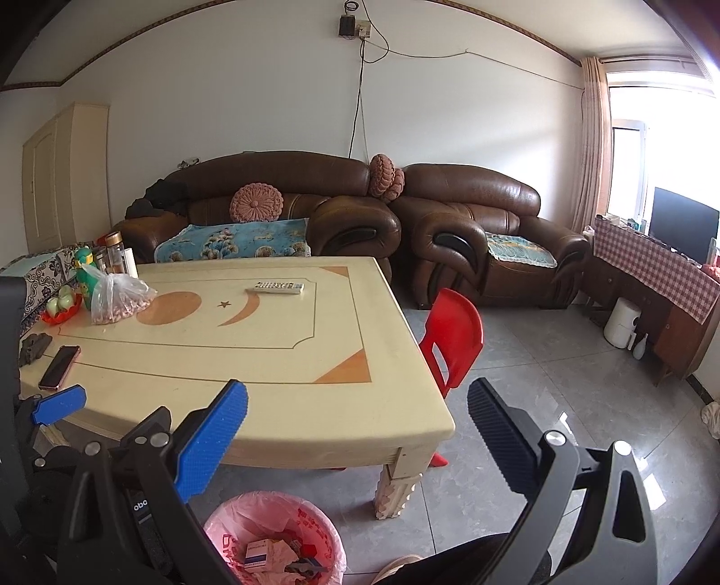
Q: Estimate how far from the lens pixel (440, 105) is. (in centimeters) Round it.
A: It's roughly 182 cm from the lens.
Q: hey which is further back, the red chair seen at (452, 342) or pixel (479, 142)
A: My answer is pixel (479, 142).
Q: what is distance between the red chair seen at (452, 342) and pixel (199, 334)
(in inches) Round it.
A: Close to 25 in.
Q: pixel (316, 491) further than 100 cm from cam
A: nope
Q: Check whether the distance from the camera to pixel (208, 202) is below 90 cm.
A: nope
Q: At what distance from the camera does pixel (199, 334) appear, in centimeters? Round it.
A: It's about 55 cm away.
